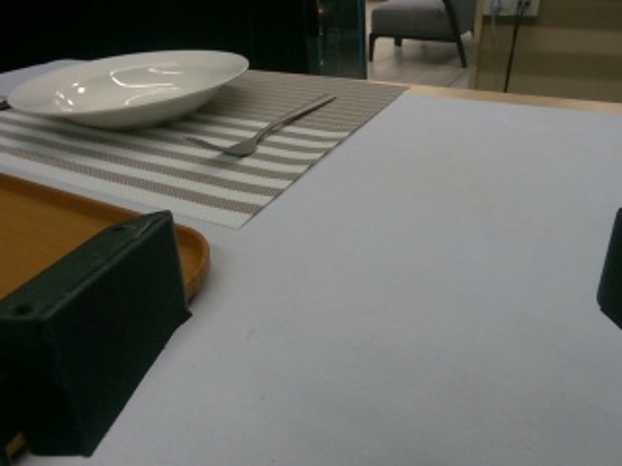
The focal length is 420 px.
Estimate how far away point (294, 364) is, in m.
0.17
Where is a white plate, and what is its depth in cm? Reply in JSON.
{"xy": [129, 92], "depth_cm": 45.5}
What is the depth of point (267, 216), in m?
0.26
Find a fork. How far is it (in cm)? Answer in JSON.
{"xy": [241, 148], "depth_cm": 33.6}
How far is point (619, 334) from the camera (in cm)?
16.9
